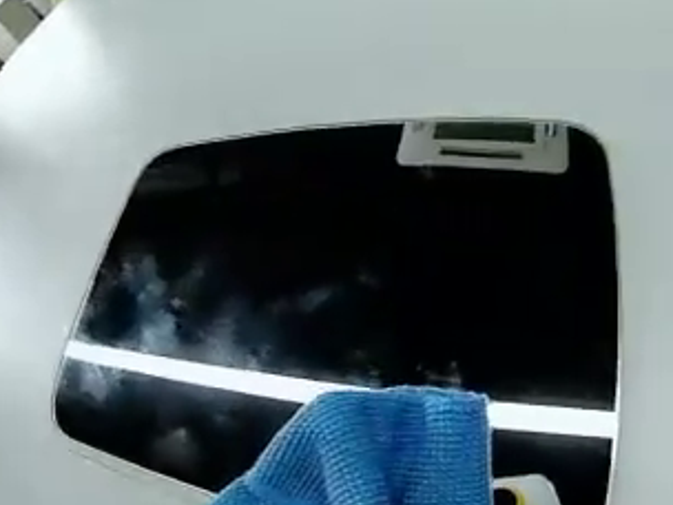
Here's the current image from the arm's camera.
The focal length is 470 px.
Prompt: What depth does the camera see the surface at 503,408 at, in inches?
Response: 5.0 in

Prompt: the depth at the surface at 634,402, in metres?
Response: 0.117 m

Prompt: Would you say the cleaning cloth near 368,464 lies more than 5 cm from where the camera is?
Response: yep

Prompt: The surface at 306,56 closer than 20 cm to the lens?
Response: nope

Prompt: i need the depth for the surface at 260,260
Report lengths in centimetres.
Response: 18.5 cm

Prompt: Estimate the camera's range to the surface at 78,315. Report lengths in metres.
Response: 0.211 m

